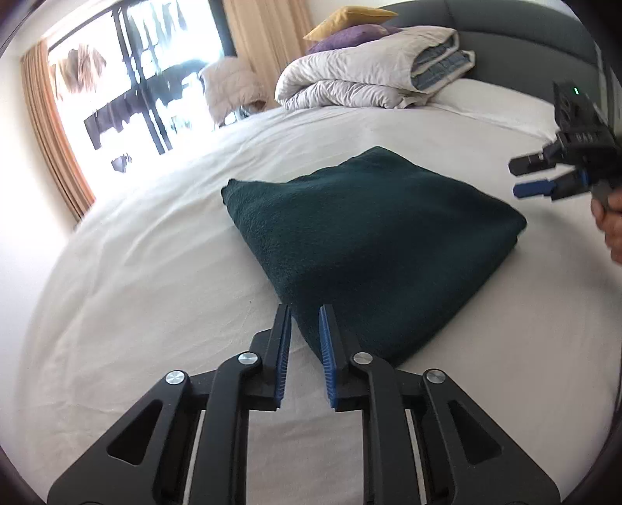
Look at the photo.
camera-to-bed sheet near (136, 291) distance:
0.240 metres
3D dist the spot at pixel (261, 135) to the bed sheet near (136, 291):
0.641 metres
the spot at pixel (126, 319) distance from the spot at pixel (356, 434):
0.252 metres
the spot at pixel (261, 135) camera range:
0.715 metres
the spot at pixel (382, 117) vs the spot at pixel (494, 293) closest:
the spot at pixel (494, 293)
the spot at pixel (412, 218) depth:
0.174 metres
measured depth of the spot at pixel (356, 434):
0.102 metres
